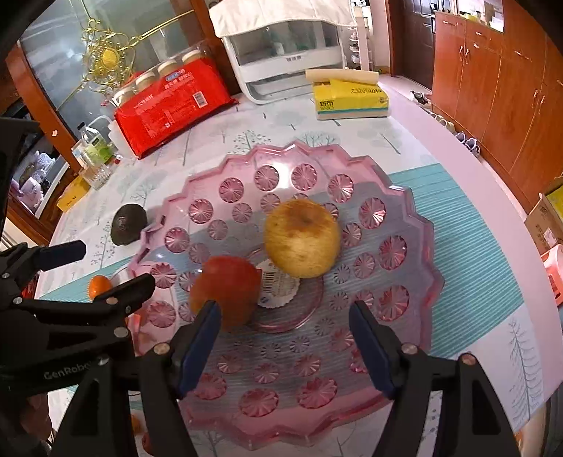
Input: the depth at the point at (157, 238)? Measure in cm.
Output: 21.6 centimeters
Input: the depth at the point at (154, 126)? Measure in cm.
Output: 44.9 centimeters
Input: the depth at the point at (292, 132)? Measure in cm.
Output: 37.3 centimeters
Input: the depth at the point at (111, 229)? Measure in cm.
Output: 29.0 centimeters
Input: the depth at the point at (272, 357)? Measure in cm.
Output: 16.7 centimeters
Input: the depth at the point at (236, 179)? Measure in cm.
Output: 25.1 centimeters
